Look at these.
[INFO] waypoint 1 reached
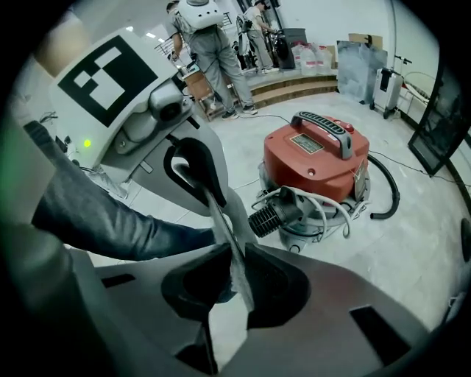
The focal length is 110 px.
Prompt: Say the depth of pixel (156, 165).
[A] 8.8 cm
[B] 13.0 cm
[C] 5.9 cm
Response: A

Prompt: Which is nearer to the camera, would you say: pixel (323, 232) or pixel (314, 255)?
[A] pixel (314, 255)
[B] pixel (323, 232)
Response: B

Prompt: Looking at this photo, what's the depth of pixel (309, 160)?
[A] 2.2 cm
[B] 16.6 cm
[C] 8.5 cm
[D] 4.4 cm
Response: B

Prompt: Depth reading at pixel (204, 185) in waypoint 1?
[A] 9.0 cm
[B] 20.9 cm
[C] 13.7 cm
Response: C

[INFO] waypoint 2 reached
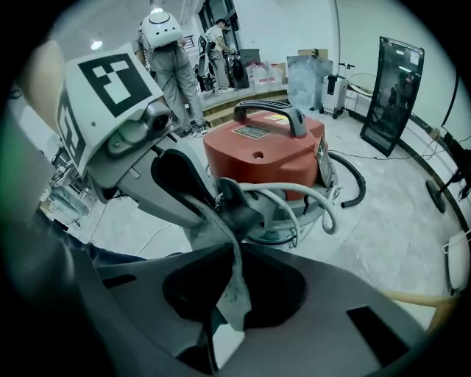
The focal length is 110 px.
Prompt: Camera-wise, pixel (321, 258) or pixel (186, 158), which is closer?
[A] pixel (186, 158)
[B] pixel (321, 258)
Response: A

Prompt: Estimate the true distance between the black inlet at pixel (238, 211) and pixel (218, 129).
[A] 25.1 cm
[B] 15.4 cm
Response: B

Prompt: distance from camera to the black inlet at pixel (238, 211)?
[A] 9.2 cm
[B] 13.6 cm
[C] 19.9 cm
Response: B

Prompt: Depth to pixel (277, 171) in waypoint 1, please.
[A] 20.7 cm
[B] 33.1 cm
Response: A

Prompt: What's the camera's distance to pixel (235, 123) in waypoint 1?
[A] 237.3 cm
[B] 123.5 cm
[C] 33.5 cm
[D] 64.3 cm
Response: B

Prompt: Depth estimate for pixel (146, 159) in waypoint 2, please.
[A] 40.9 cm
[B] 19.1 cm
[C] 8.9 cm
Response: C

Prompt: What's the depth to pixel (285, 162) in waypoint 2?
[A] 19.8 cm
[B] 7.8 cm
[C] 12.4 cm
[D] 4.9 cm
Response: C

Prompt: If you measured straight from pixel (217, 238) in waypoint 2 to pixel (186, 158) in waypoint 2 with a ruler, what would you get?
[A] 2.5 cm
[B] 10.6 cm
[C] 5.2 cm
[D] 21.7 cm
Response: B

